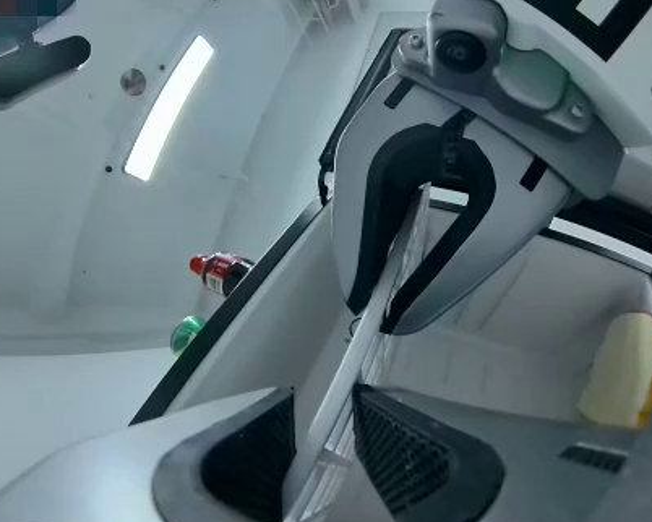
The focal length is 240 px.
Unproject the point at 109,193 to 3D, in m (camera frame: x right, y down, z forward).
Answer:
(-1.696, -0.528, 1.496)

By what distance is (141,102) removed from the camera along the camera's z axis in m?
1.491

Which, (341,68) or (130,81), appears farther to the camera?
(341,68)

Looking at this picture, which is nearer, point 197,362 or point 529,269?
point 197,362

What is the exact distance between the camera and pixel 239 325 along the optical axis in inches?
6.45

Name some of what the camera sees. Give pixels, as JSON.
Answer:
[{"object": "shelf", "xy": [362, 329]}]

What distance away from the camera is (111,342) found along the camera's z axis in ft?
4.894

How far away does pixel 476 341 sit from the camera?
1.042ft

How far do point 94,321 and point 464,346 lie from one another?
7.989ft

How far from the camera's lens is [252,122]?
2736 mm

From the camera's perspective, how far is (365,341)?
8.3 centimetres

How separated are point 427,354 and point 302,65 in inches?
154.92

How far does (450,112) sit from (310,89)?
355.3 centimetres

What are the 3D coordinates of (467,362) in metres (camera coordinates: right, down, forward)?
(0.198, 0.141, 0.302)

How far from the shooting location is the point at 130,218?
171.8 centimetres

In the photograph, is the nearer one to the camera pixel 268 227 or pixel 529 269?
pixel 529 269

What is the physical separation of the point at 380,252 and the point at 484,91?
95 mm

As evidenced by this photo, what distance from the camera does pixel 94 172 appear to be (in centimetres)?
133.6
